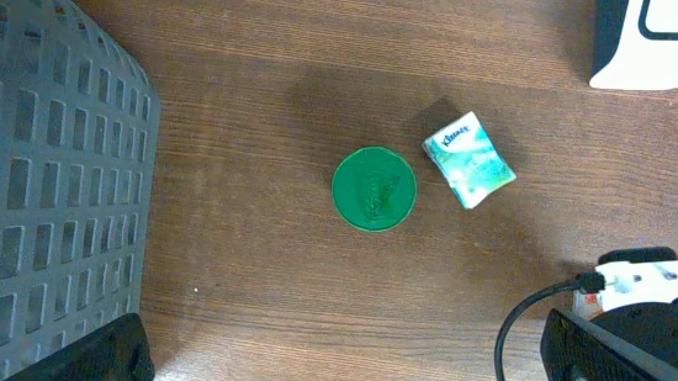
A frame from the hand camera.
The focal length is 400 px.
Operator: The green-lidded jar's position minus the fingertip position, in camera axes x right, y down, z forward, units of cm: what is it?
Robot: 2.2, -3.9, 21.5
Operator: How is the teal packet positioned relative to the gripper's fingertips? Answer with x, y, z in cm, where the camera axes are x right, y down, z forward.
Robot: 10.2, -7.3, 26.6
